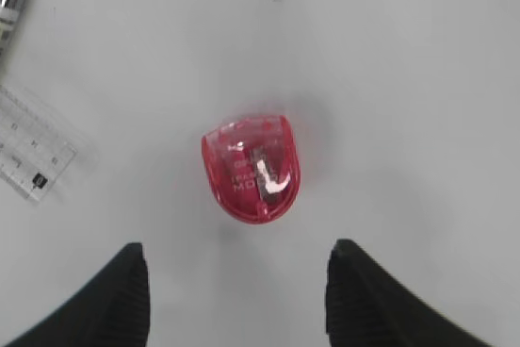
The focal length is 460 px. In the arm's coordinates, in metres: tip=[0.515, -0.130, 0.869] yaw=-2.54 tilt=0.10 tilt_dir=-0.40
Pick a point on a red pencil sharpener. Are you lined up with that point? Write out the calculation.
Red pencil sharpener: at (251, 156)
Going straight down, the gripper lands at: (240, 170)
Gap right in the picture ≈ 0.003 m
Gap up in the picture ≈ 0.005 m
Picture right, in the arm's axes = (cos(yaw), sin(yaw)) = (cos(-2.54), sin(-2.54)) = (-0.824, -0.566)
Picture up, in the arm's axes = (-sin(yaw), cos(yaw)) = (0.566, -0.824)
Move = gap right * picture right + gap up * picture up = 0.003 * (-0.824, -0.566) + 0.005 * (0.566, -0.824) = (0.000, -0.006) m
New position = tip + move = (0.515, -0.130) + (0.000, -0.006) = (0.515, -0.136) m
Distance to move = sqrt(0.000^2 + (-0.006)^2) = 0.006 m
Lined up (within 0.02 m)? 0.006 < 0.02, so yes
